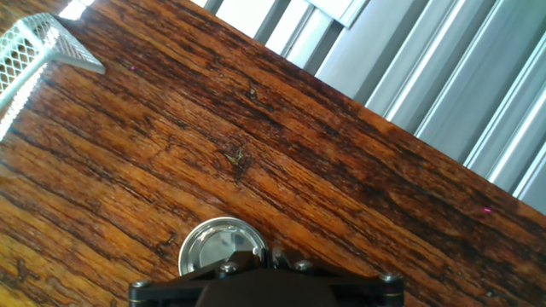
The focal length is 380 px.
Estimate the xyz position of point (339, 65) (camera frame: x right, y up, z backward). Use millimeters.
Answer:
(45, 60, -272)

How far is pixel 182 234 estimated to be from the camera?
0.916ft

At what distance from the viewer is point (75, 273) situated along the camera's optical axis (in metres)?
0.283

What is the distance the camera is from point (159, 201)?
0.917 feet

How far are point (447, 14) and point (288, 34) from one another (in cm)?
11.0

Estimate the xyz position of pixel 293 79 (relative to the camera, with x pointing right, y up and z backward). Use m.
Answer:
(0.012, 0.050, -0.273)

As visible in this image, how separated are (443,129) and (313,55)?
0.104 meters

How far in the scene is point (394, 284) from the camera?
11.9 cm

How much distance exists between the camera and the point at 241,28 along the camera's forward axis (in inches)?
10.83

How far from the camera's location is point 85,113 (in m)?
0.280

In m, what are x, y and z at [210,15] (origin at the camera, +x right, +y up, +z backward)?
(-0.046, 0.095, -0.274)

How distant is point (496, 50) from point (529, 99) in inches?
1.59

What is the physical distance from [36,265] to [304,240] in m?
0.197

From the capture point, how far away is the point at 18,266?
0.284 metres

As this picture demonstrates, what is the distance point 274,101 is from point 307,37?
5.0cm

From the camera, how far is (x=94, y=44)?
278 millimetres

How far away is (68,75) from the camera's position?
279 millimetres

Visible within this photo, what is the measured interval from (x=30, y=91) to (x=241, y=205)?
0.174 metres
